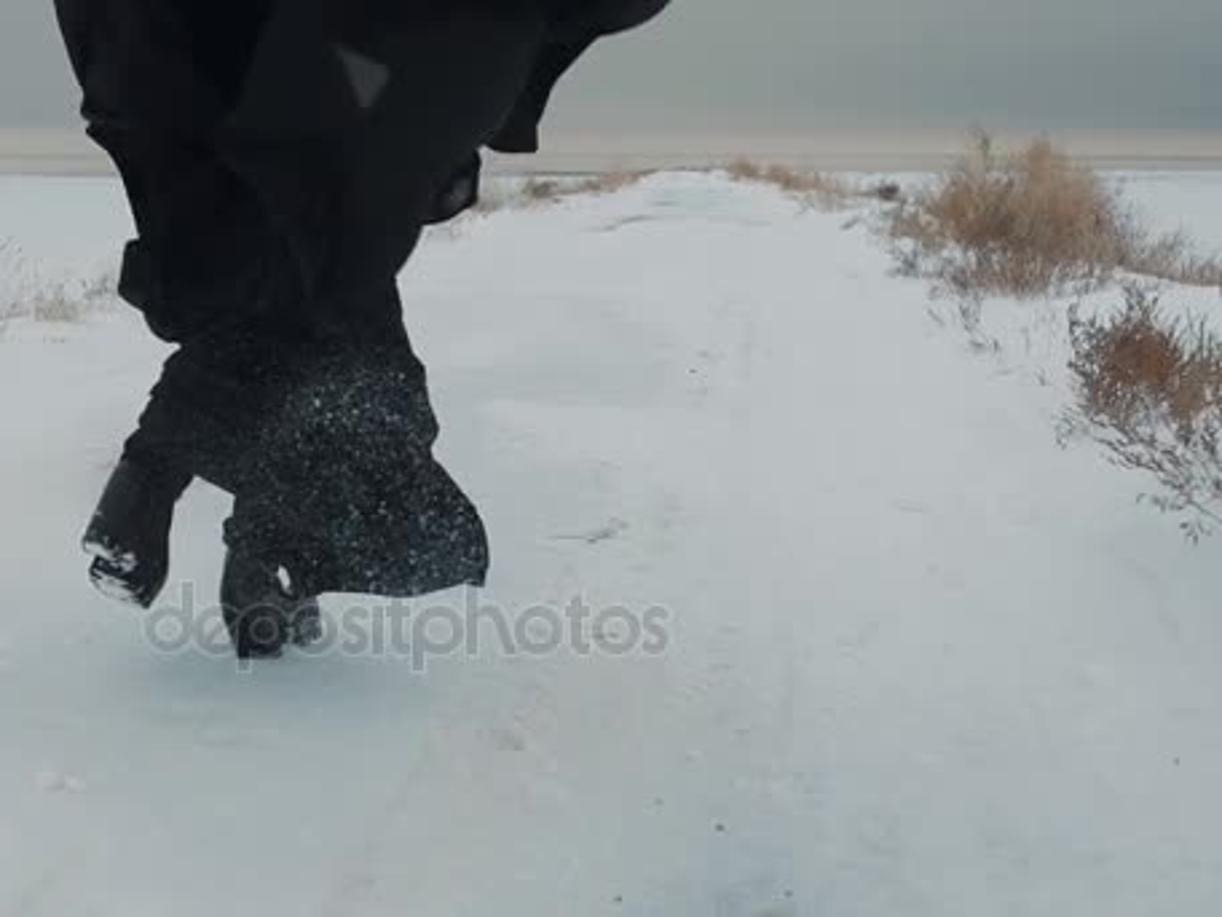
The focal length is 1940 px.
teleop here, will the black boot at <135, 529> fit between the pads at 0.052 m open?
Answer:
nope
